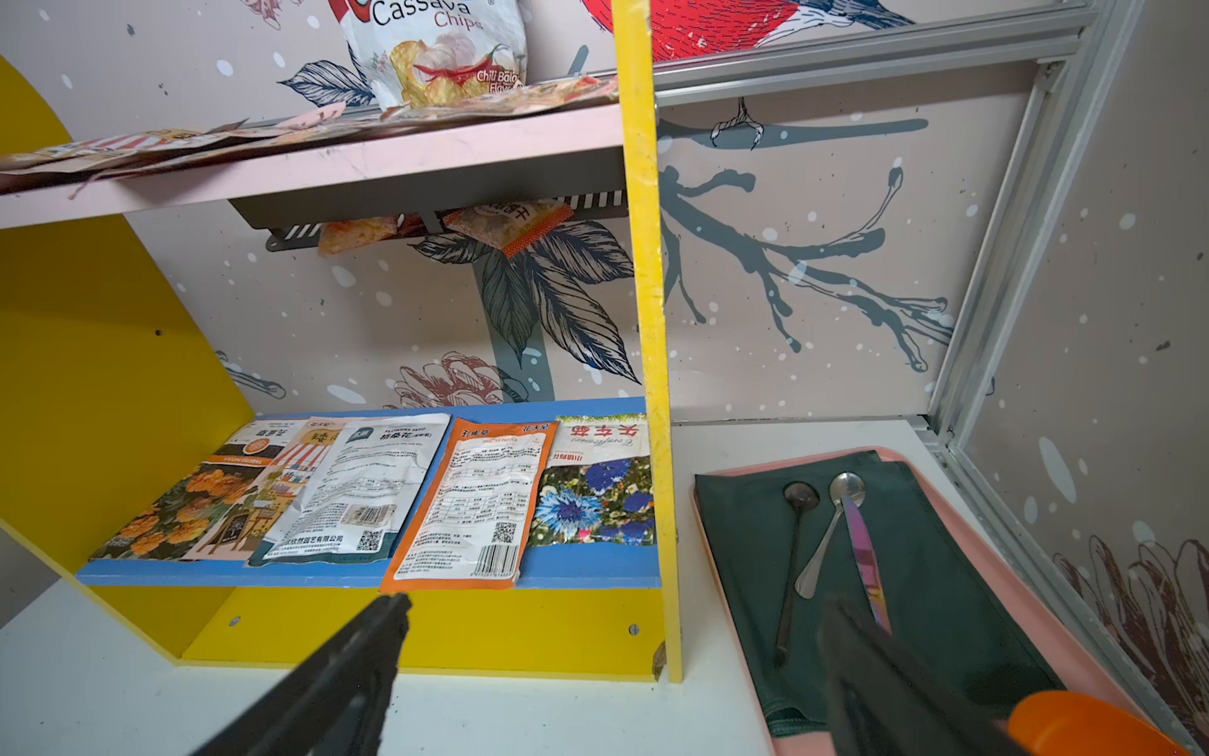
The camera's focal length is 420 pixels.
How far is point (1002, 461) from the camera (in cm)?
52.8
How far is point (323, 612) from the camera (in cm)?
44.8
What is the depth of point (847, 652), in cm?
8.7
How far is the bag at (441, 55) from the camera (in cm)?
39.3
